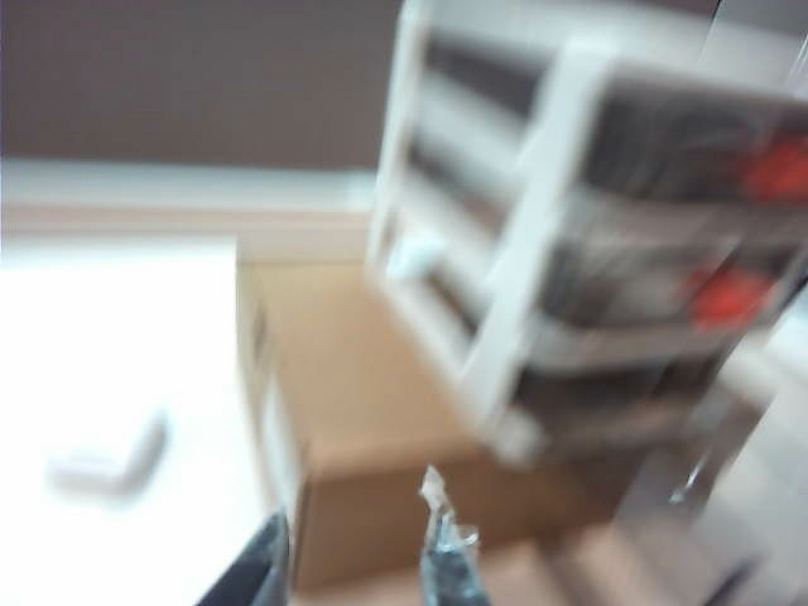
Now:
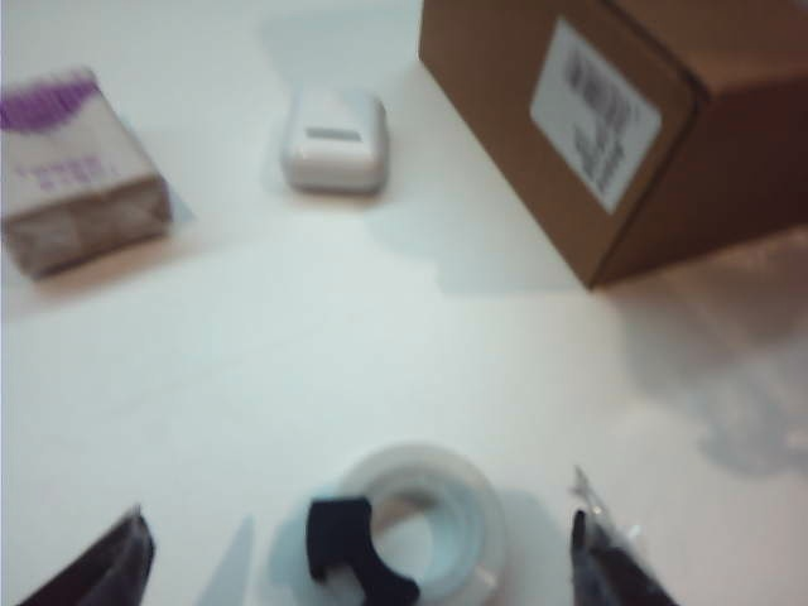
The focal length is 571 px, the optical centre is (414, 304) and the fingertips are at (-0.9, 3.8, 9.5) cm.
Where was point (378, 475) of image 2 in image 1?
out of view
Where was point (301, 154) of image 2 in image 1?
[66, 470]
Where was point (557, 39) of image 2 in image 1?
[270, 389]
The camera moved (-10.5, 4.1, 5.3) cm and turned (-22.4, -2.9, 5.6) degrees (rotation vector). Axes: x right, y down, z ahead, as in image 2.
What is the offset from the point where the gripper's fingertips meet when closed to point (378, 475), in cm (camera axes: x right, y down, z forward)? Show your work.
Same point in image 1: out of view, so can't triangulate
Depth ≈ 15.7 cm
Right of the camera = (x − centre x) × depth ÷ focal length = (378 − 414) × 15.7 ÷ 571 = -1.0 cm
Down from the camera = (y − centre y) × depth ÷ focal length = (475 − 304) × 15.7 ÷ 571 = 4.7 cm
From the fingertips = (right, down, depth) − fingertips = (-1.0, 4.7, 15.7) − (-0.9, 3.8, 9.5) = (-0.1, 0.9, 6.2) cm
Between the fingers? no
